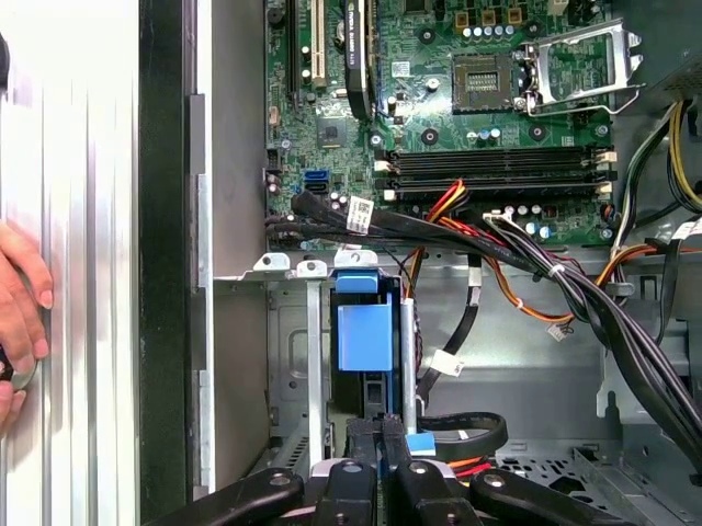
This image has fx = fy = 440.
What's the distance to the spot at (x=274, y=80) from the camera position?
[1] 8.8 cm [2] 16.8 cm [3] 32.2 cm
3
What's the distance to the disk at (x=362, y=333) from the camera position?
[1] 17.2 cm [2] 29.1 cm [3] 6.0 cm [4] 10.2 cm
1
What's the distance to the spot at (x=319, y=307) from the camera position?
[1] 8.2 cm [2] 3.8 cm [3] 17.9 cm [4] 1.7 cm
3
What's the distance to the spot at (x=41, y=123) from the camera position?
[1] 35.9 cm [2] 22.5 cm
1
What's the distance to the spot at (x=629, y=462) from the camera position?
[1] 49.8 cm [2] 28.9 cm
2
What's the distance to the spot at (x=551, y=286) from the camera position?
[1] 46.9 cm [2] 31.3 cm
2
